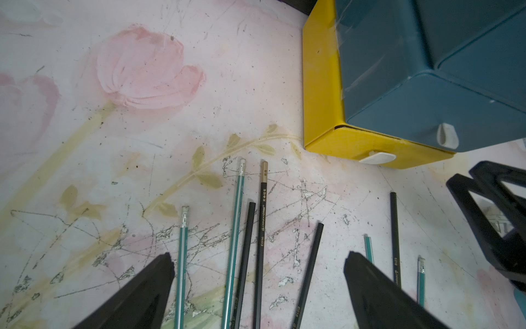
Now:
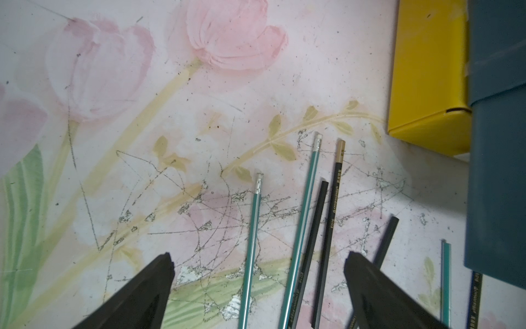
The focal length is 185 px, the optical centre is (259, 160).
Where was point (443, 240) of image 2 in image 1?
[365, 235]
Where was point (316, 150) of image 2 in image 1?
[240, 174]
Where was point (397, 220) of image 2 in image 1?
[322, 225]
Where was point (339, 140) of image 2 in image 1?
[262, 161]
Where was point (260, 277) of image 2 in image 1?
[194, 314]
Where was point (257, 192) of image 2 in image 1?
[183, 226]
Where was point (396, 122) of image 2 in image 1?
[308, 139]
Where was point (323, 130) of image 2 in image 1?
[247, 154]
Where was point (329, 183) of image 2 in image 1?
[256, 202]
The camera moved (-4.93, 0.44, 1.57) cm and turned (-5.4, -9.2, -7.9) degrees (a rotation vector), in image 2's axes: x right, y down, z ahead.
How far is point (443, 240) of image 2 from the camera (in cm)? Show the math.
Same point in image 1: (365, 235)
Lens distortion: small
With the camera's turn undone = (365, 235) rotated by (5.4, 9.2, 7.9) degrees = (392, 239)
Disparity in x = 392 − 443 = -51 px
Pixels from centre = 392 − 259 = 133 px
Depth = (focal length × move right − pixels from centre × move ahead) / disparity = (185 × (-4.93) − 133 × 1.57) / (-51) = (-912.05 − 208.81) / (-51) = -1120.86 / (-51) = 22.0 cm
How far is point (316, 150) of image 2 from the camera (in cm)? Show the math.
Same point in image 1: (240, 174)
Lens distortion: small
With the camera's turn undone = (240, 174) rotated by (5.4, 9.2, 7.9) degrees = (269, 156)
Disparity in x = 269 − 316 = -47 px
Pixels from centre = 269 − 259 = 10 px
Depth = (focal length × move right − pixels from centre × move ahead) / disparity = (185 × (-4.93) − 10 × 1.57) / (-47) = (-912.05 − 15.7) / (-47) = -927.75 / (-47) = 19.7 cm
